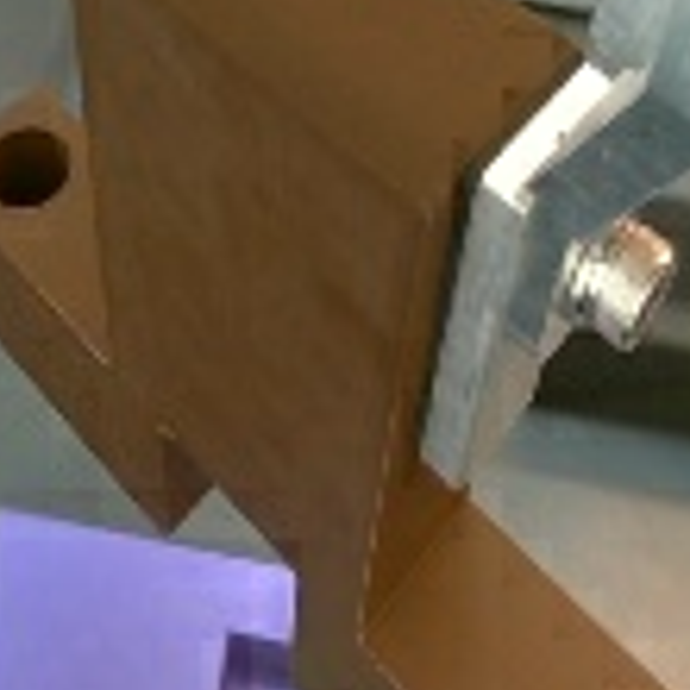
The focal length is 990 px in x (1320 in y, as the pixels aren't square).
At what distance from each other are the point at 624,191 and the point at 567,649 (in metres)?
0.087

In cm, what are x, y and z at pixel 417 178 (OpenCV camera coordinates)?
(0.8, -1.4, 11.9)

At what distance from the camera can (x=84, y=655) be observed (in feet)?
1.118

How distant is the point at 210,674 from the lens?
0.342m

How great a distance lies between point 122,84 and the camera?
149 millimetres

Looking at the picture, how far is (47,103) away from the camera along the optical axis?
9.29 inches

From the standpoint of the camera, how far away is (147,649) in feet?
1.129

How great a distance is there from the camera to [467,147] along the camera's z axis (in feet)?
0.401

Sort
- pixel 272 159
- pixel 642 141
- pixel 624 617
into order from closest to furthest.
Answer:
pixel 642 141
pixel 272 159
pixel 624 617

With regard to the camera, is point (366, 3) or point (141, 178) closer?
point (366, 3)

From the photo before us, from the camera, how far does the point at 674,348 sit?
44.0cm

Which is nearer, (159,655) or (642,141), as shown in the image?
(642,141)

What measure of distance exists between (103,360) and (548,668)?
98mm

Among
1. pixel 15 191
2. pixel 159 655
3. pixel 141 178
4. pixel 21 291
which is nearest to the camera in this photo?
pixel 141 178

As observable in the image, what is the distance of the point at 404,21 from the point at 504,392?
0.132 ft

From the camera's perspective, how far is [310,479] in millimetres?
159

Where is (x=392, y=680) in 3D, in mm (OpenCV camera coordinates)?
(8, 44, 170)

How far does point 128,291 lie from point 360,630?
0.201ft

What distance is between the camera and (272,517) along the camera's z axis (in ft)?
0.570

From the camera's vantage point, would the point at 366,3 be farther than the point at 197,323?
No

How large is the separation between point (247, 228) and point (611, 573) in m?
0.334

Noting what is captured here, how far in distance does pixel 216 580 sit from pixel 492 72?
0.257m

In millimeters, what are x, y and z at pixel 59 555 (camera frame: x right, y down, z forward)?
(-108, 60, 360)
